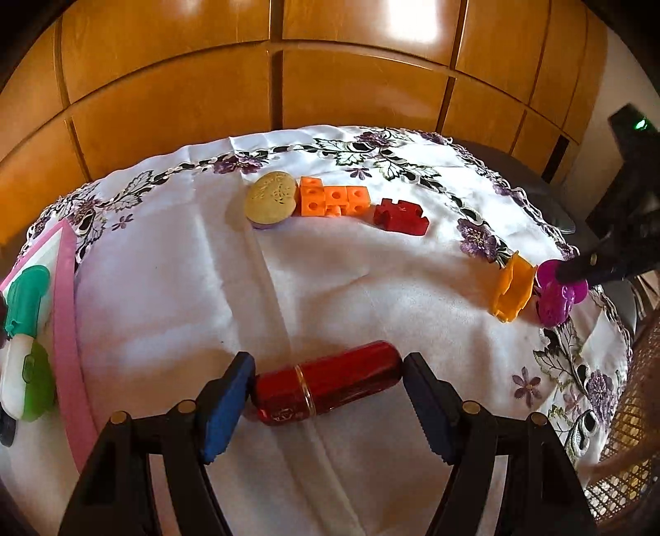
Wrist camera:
Along the camera's viewing axis, the point at column 531, row 253 is 21.7 cm out.
The distance between the lens and the point at column 282, row 342 is 13.7 cm.
Measured from the camera, the point at column 486, row 312 is 16.2 cm away.
The point at column 332, row 229 is farther from the camera than the point at column 483, row 416 by 14.1 cm.
The point at column 229, row 431 lies at roughly 7.4 cm from the camera.
The camera is separated from the point at column 228, row 429 by 7.3 cm.
